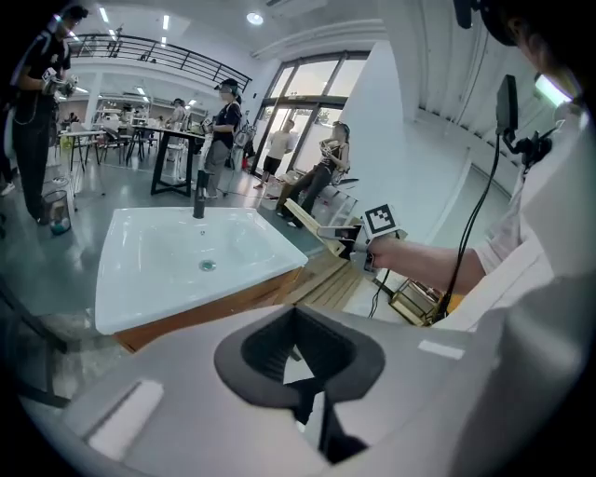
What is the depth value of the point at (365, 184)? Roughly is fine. 213cm
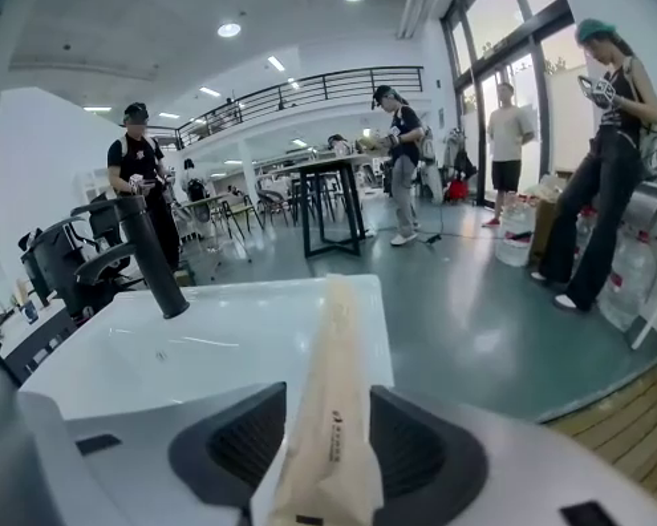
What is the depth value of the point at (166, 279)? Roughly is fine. 24cm
